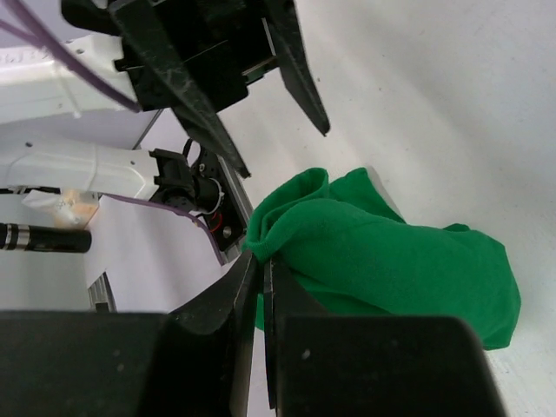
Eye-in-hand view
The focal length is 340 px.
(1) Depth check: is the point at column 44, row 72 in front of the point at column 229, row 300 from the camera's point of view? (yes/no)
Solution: No.
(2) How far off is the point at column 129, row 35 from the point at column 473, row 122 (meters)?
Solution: Best guess: 0.351 m.
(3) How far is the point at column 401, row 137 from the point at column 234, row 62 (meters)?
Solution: Close to 0.255 m.
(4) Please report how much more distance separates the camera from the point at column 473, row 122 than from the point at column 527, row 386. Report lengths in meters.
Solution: Roughly 0.058 m.
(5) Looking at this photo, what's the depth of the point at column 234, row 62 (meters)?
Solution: Depth: 0.248 m.
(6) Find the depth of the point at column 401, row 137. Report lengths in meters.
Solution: About 0.423 m from the camera.
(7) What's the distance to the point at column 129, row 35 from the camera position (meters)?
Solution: It's 0.194 m away.
